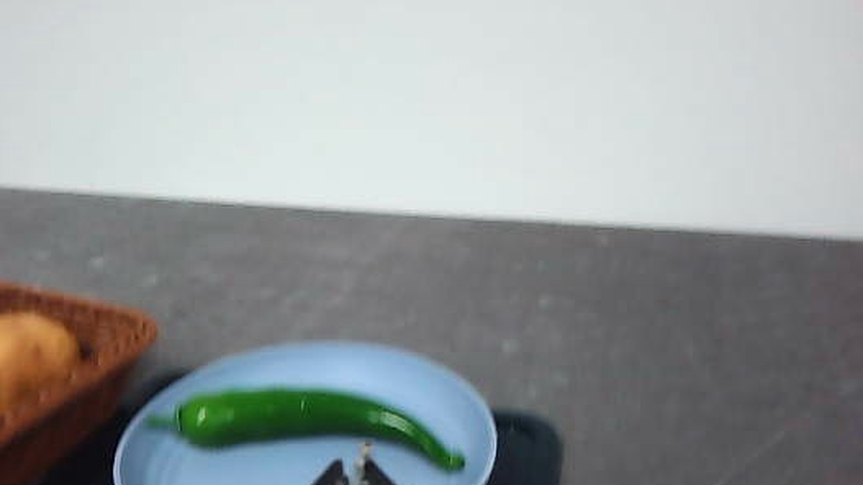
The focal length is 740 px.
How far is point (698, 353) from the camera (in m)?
0.502
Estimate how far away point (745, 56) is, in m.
0.623
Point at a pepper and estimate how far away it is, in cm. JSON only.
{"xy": [267, 413], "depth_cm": 41.4}
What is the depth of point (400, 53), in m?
0.708
